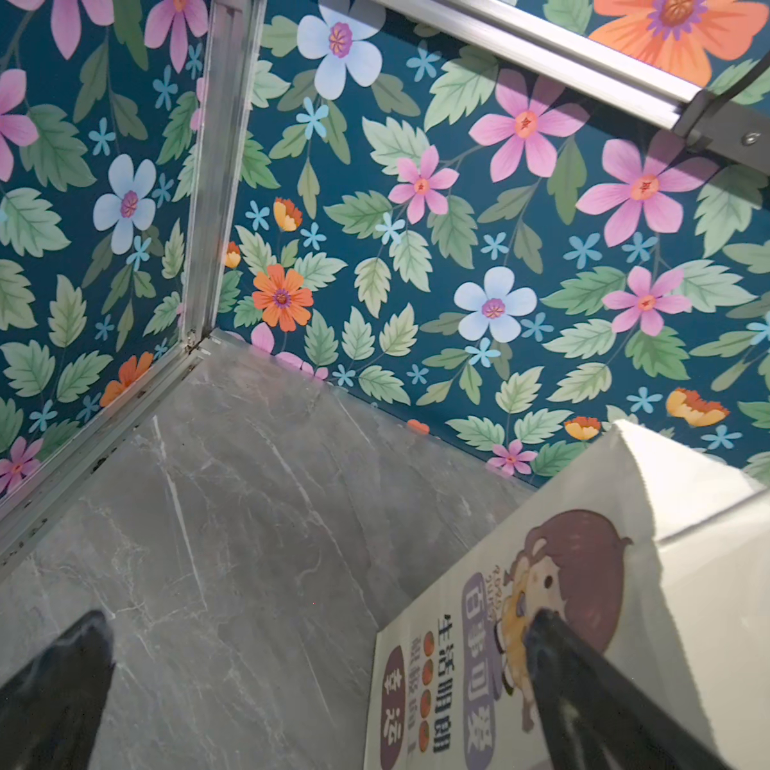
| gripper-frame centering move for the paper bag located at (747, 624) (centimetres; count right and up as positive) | [21, -10] |
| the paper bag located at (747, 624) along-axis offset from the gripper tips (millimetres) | 77 |
